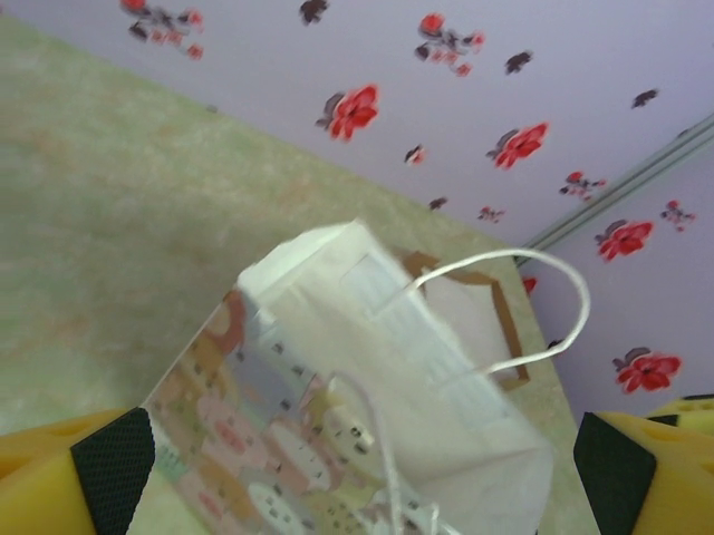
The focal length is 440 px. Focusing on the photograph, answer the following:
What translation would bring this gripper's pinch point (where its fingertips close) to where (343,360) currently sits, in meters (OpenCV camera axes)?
(-0.013, 0.050, 0.279)

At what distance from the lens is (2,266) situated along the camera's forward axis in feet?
1.335

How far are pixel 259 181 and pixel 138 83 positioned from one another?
0.223 m

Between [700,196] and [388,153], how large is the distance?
1.973ft

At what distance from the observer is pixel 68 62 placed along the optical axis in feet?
1.919

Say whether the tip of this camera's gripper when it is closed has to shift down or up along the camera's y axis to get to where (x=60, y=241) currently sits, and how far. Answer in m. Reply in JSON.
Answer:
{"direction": "up", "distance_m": 0.057}

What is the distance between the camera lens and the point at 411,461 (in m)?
0.380

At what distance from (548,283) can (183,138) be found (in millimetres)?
854

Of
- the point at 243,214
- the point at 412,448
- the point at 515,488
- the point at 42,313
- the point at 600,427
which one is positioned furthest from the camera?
the point at 243,214

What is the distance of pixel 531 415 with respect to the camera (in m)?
0.766

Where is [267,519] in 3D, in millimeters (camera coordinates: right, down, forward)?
(-65, 183, 314)

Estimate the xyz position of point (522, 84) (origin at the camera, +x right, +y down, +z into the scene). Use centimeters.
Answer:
(27.8, -30.7, 73.1)

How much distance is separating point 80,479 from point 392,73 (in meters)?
0.716

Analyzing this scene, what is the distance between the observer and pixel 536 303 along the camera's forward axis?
1062mm

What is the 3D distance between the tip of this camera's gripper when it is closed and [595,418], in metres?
0.047

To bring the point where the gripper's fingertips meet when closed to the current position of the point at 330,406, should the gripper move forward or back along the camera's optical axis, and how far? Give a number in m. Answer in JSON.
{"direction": "forward", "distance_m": 0.124}

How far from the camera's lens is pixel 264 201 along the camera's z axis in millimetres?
664

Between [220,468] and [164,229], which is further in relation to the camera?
[164,229]

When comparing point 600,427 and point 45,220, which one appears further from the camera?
point 45,220

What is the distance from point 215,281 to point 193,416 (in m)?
0.252

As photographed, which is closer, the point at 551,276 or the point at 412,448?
the point at 412,448

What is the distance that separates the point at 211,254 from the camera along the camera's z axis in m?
0.553

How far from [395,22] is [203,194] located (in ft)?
1.211

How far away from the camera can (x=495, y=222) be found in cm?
101.6

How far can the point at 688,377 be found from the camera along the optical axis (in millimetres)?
768

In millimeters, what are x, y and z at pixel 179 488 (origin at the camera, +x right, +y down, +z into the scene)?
(-159, 199, 389)

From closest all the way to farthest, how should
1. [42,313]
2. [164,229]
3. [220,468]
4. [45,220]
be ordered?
[220,468] < [42,313] < [45,220] < [164,229]
